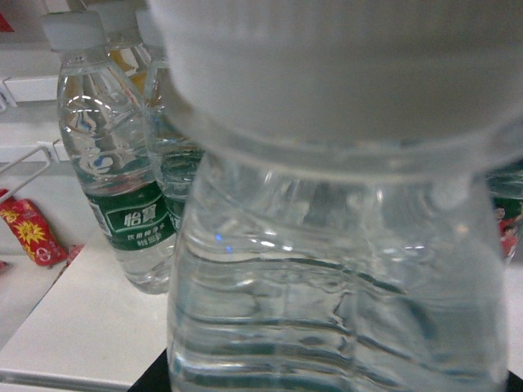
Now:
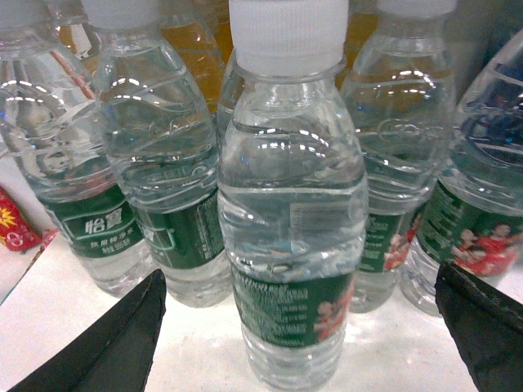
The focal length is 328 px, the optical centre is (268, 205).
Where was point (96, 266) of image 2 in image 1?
[129, 260]
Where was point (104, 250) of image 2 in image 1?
[138, 242]
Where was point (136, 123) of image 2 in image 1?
[176, 124]
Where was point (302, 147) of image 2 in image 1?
moved
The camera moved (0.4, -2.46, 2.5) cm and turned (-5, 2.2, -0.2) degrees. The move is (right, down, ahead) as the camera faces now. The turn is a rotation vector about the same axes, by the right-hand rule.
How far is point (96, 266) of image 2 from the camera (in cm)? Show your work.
Match in image 1: (129, 260)
Lens distortion: small
With the camera's turn undone = (129, 260) rotated by (5, -2.2, 0.2) degrees = (115, 231)
Shift in y = 231 − 266 = -35 px
Pixels from centre = 231 − 205 = 26 px
Depth = (focal length × move down − pixels from centre × move ahead) ÷ shift = (328 × (-2.46) − 26 × 2.5) ÷ (-35) = (-806.88 − 65) ÷ (-35) = -871.88 ÷ (-35) = 24.9 cm
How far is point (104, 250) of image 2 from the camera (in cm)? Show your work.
Match in image 1: (138, 242)
Lens distortion: small
With the camera's turn undone = (138, 242) rotated by (5, -2.2, 0.2) degrees = (124, 213)
Shift in y = 213 − 250 = -37 px
Pixels from centre = 213 − 205 = 8 px
Depth = (focal length × move down − pixels from centre × move ahead) ÷ shift = (328 × (-2.46) − 8 × 2.5) ÷ (-37) = (-806.88 − 20) ÷ (-37) = -826.88 ÷ (-37) = 22.3 cm
